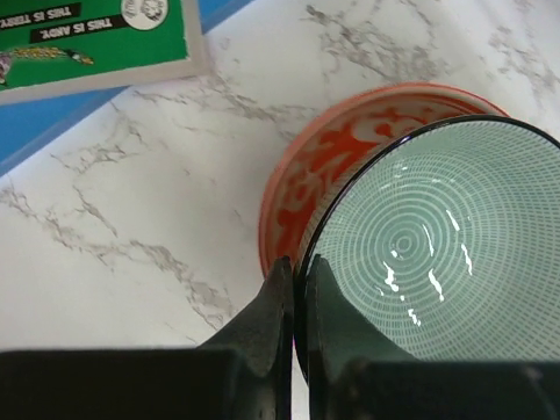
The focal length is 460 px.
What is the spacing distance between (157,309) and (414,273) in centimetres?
14.9

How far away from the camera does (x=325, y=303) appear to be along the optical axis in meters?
0.102

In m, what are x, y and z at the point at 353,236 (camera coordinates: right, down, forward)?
(0.026, 0.009, 0.161)

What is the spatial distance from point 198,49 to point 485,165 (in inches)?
5.80

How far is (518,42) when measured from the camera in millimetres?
222

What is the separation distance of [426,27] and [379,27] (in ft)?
0.080

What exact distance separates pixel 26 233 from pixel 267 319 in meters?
0.225

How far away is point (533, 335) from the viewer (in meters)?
0.159

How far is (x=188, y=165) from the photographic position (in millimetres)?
251

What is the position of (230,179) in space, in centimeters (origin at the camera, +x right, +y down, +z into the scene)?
(-2.6, -1.7, 24.8)

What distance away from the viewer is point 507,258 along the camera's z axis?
0.546ft

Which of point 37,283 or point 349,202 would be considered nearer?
point 349,202

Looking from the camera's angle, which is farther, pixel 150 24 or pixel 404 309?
pixel 150 24

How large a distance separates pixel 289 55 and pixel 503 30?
11.0 cm

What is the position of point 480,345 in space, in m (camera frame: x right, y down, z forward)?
(0.075, 0.051, 0.165)

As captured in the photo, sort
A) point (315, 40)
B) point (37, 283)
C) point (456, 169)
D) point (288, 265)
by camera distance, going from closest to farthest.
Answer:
point (288, 265) → point (456, 169) → point (315, 40) → point (37, 283)

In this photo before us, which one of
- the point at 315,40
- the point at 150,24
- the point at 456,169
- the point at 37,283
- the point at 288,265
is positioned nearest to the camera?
the point at 288,265

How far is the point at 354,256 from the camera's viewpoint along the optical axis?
0.536 ft

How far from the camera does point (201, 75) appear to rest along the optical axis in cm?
24.9

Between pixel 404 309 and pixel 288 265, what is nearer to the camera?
pixel 288 265

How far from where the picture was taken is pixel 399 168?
15.5 centimetres

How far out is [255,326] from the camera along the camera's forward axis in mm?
90

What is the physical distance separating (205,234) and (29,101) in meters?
0.118
